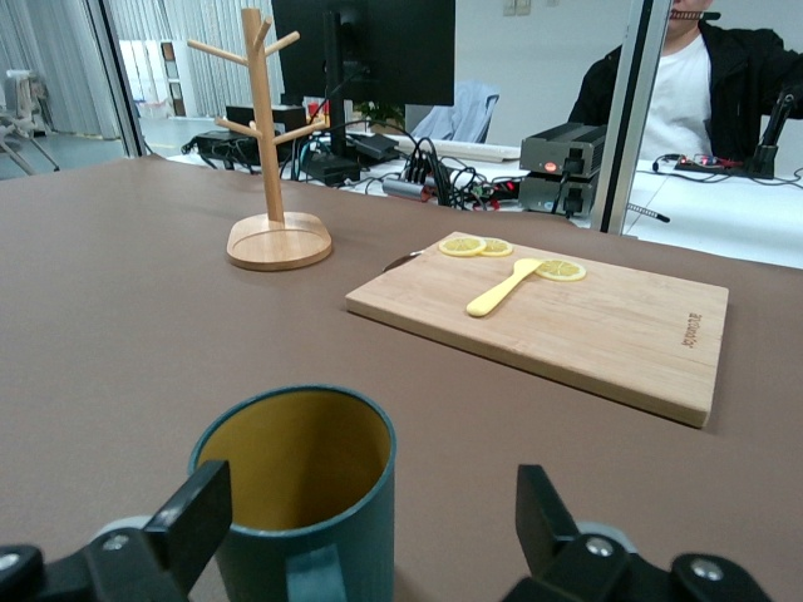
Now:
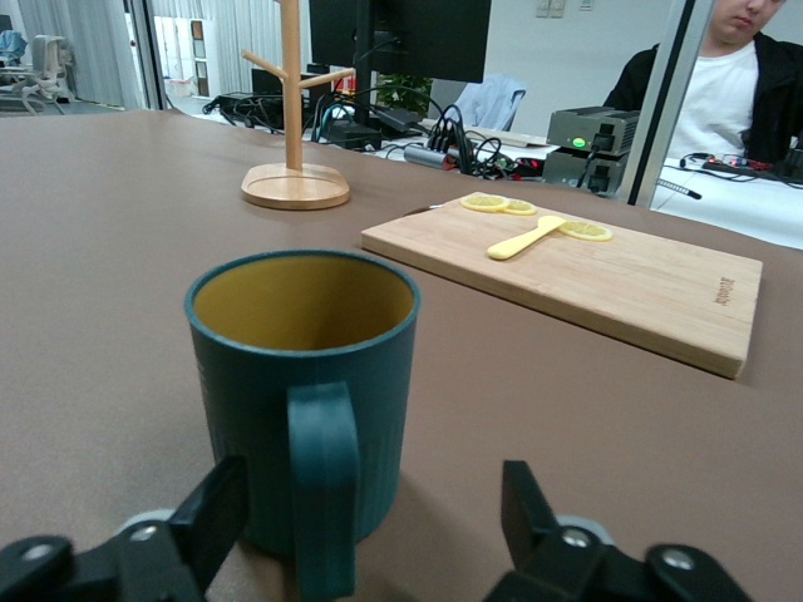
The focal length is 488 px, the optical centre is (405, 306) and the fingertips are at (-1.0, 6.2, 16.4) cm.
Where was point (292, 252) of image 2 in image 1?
[279, 390]
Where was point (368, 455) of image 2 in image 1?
[362, 587]
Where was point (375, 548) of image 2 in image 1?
out of view
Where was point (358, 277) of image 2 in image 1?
[339, 410]
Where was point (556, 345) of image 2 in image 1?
[535, 407]
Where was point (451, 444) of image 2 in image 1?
[441, 533]
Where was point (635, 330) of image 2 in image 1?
[608, 386]
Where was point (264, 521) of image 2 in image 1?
out of view
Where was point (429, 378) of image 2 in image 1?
[418, 458]
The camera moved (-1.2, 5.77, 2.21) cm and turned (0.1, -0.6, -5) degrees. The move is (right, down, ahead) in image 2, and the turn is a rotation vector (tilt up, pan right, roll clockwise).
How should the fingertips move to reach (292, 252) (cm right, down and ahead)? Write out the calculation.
In image 1: (279, 390)
Lens distortion: small
With the camera's turn undone = (279, 390) rotated by (-0.1, 0.6, 5) degrees = (278, 380)
Parallax in y = 380 - 252 = 128 px
Pixels from centre = 380 - 306 = 74 px
Depth = (focal length * move down - pixels from centre * move ahead) / parallax = (488 * 5.77 - 74 * 2.21) / 128 = (2815.76 - 163.54) / 128 = 2652.22 / 128 = 20.7 cm
Right of the camera = (x - centre x) * depth / focal length = (292 - 405) * 20.7 / 488 = -4.8 cm
Down from the camera = (y - centre y) * depth / focal length = (252 - 306) * 20.7 / 488 = -2.3 cm
From the fingertips = (right, down, depth) - fingertips = (-4.8, -2.3, 20.7) - (-1.0, 6.2, 16.4) = (-3.8, -8.5, 4.3) cm
Would closing now pinch that exact spot? no
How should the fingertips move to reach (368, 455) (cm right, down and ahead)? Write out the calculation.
In image 1: (362, 587)
Lens distortion: small
With the camera's turn undone = (362, 587) rotated by (-0.1, 0.6, 5) degrees = (343, 583)
Parallax in y = 583 - 455 = 128 px
Pixels from centre = 583 - 306 = 277 px
Depth = (focal length * move down - pixels from centre * move ahead) / parallax = (488 * 5.77 - 277 * 2.21) / 128 = (2815.76 - 612.17) / 128 = 2203.59 / 128 = 17.2 cm
Right of the camera = (x - centre x) * depth / focal length = (368 - 405) * 17.2 / 488 = -1.3 cm
Down from the camera = (y - centre y) * depth / focal length = (455 - 306) * 17.2 / 488 = 5.3 cm
From the fingertips = (right, down, depth) - fingertips = (-1.3, 5.3, 17.2) - (-1.0, 6.2, 16.4) = (-0.3, -0.9, 0.8) cm
Would closing now pinch that exact spot? maybe
